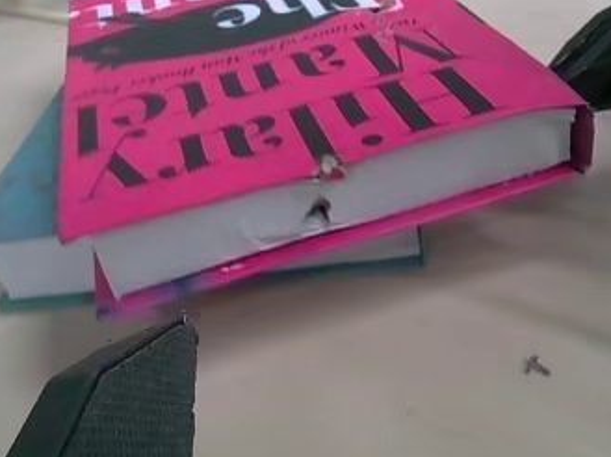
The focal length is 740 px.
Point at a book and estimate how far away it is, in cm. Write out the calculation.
Position in the image: (285, 90)
Opposite edges: (62, 147), (512, 44)
Span in the image = √((512 - 62)² + (147 - 44)²) = 462 px
Physical span ≈ 15.9 cm
Distance = focal length · physical span / span in the image = 740 · 15.9 / 462 = 25.5 cm
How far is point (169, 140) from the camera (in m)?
0.24
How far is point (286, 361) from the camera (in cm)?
20.8
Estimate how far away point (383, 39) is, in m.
0.27
